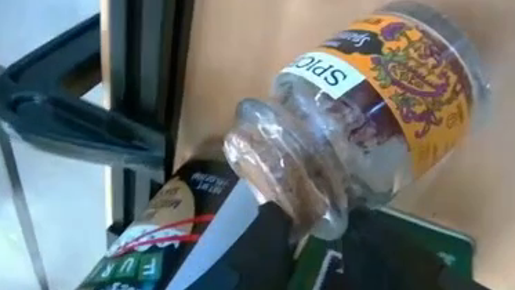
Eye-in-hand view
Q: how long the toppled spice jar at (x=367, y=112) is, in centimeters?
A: 6.6 centimetres.
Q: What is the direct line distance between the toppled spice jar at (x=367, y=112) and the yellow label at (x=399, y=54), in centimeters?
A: 1.8 centimetres.
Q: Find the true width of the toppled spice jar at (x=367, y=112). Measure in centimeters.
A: 4.1 centimetres.
